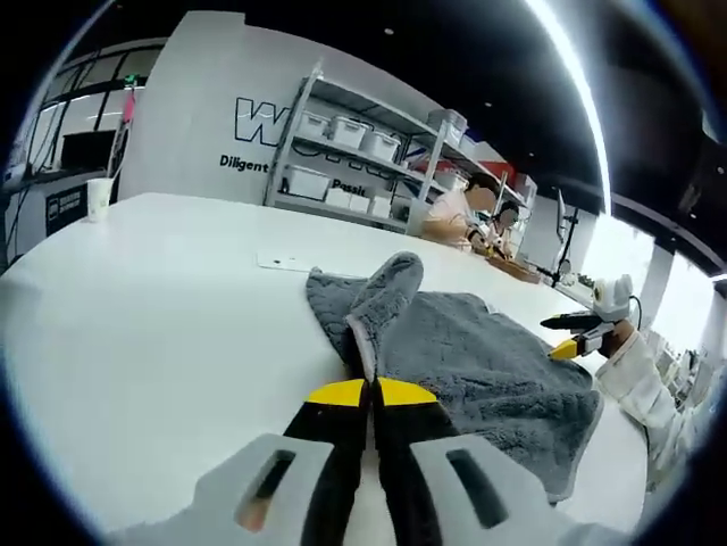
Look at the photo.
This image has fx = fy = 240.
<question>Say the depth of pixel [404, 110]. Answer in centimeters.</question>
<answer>Its depth is about 257.7cm.</answer>
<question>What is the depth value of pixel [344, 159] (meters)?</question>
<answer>Approximately 2.554m.</answer>
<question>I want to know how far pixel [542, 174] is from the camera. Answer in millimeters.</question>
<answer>Roughly 3777mm from the viewpoint.</answer>
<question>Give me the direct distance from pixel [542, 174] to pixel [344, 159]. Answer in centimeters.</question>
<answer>About 420.4cm, straight-line.</answer>
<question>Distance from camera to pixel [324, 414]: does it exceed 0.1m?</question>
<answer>no</answer>
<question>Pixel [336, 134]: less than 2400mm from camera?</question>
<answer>yes</answer>
